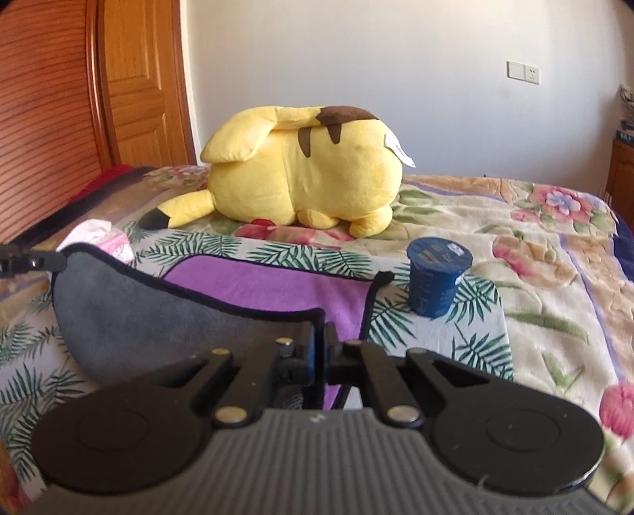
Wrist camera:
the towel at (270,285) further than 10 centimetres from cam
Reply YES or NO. YES
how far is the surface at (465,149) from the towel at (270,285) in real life 129.4 centimetres
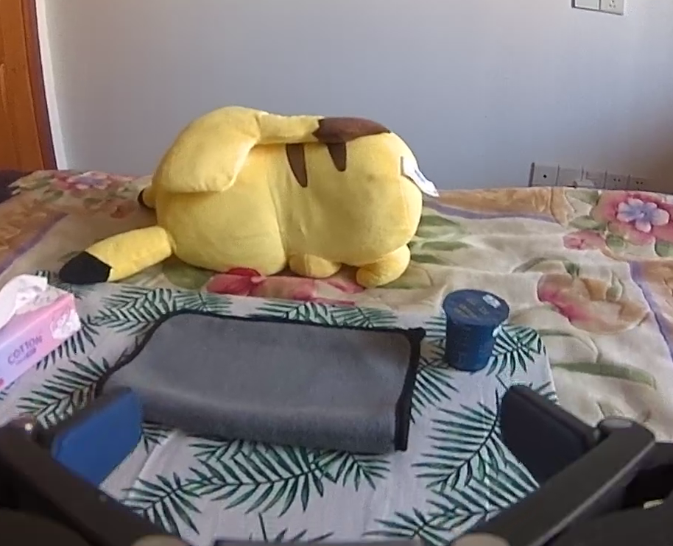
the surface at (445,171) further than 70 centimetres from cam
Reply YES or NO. YES
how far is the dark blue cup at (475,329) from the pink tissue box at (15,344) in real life 47.2 centimetres
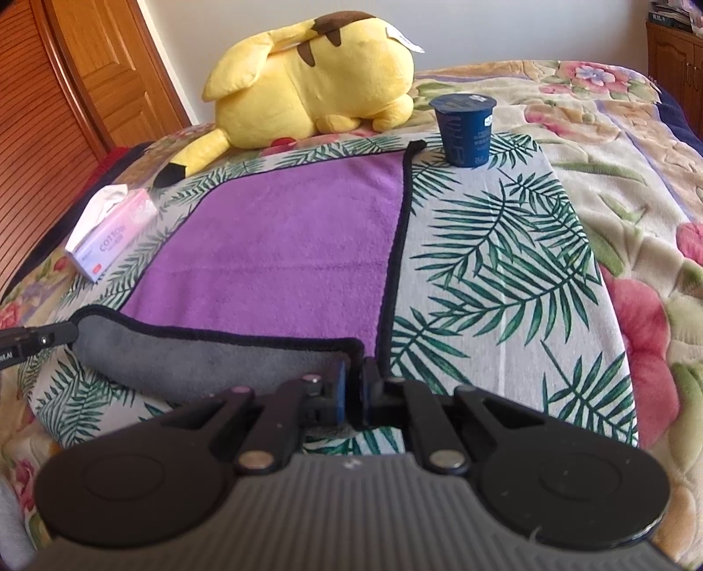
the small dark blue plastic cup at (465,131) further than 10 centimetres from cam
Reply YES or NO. YES
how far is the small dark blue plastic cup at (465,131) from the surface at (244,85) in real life 38.2 centimetres
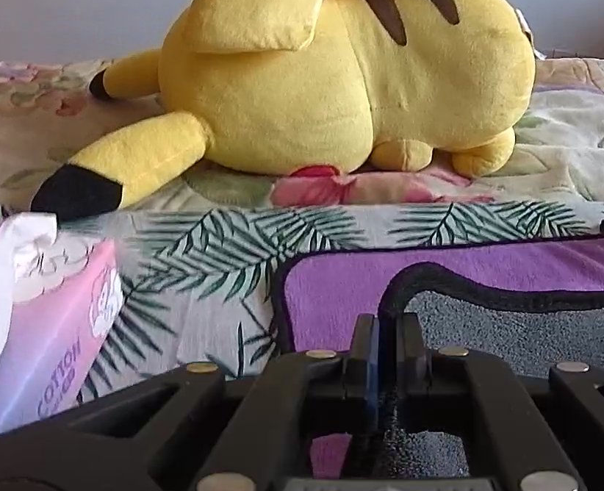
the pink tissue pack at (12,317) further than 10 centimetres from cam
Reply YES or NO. YES
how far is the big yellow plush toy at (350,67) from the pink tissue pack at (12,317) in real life 36.4 centimetres
